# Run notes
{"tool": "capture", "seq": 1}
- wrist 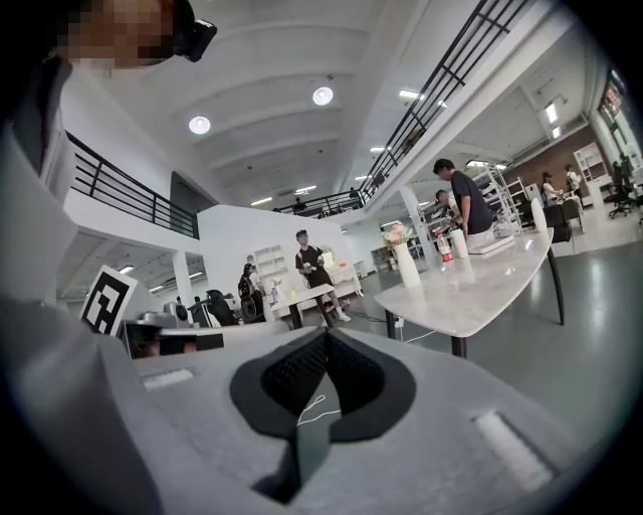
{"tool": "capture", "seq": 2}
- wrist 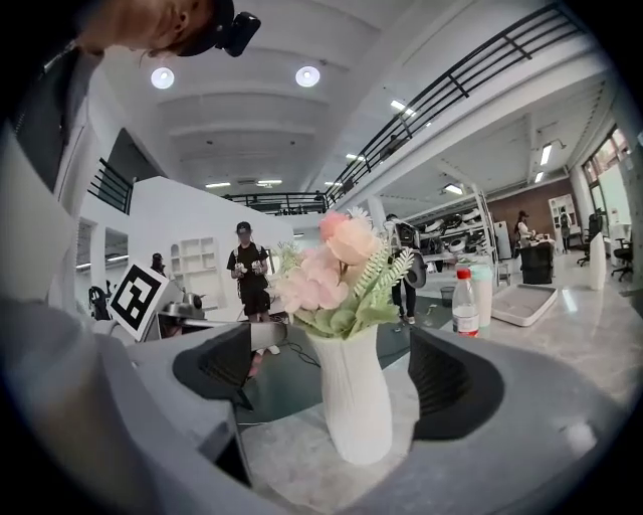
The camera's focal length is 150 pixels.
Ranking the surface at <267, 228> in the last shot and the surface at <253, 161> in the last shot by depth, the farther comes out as the surface at <253, 161> in the last shot.
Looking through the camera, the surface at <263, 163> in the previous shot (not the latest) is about 612 cm away.
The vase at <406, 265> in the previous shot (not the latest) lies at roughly 77 cm from the camera.
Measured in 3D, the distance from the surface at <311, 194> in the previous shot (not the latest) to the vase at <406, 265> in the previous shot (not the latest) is 976 cm.
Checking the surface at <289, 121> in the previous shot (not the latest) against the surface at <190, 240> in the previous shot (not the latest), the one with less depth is the surface at <190, 240> in the previous shot (not the latest).
